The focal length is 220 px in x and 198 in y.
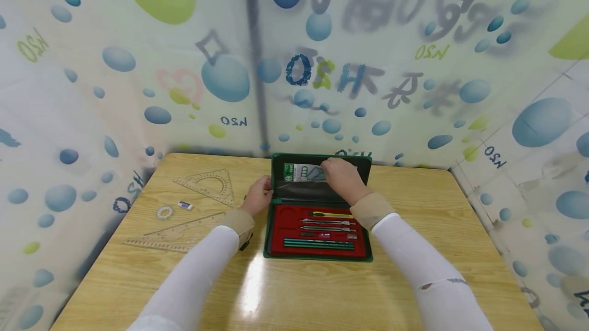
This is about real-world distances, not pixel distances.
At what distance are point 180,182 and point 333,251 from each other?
49.6 centimetres

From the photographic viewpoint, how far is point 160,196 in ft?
2.05

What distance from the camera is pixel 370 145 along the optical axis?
0.72 m

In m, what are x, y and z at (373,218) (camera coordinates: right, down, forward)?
(0.144, 0.115, 0.424)

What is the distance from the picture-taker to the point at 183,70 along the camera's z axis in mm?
535

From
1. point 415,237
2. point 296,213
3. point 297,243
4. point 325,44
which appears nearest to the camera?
point 415,237

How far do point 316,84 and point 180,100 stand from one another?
0.38 meters

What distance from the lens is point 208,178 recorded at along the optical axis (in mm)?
682

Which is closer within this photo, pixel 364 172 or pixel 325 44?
pixel 325 44

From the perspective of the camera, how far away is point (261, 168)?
72.1cm

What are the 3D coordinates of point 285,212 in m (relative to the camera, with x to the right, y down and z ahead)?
(-0.038, 0.147, 0.603)

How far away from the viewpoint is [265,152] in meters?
0.75

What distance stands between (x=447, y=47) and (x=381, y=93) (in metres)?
0.17

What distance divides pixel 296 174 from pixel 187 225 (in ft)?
1.06

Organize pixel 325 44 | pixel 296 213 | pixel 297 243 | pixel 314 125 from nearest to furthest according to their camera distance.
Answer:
pixel 325 44 < pixel 297 243 < pixel 296 213 < pixel 314 125

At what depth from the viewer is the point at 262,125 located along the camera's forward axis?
25.93 inches

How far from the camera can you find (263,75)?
536 millimetres

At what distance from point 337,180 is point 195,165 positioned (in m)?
0.49

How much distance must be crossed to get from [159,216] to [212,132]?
1.003 feet

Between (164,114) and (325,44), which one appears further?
(164,114)

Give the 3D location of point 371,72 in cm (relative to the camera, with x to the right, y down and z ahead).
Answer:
(17.7, -25.2, 53.5)

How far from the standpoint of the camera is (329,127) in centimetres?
67.7

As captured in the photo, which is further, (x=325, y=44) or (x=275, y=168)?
(x=275, y=168)
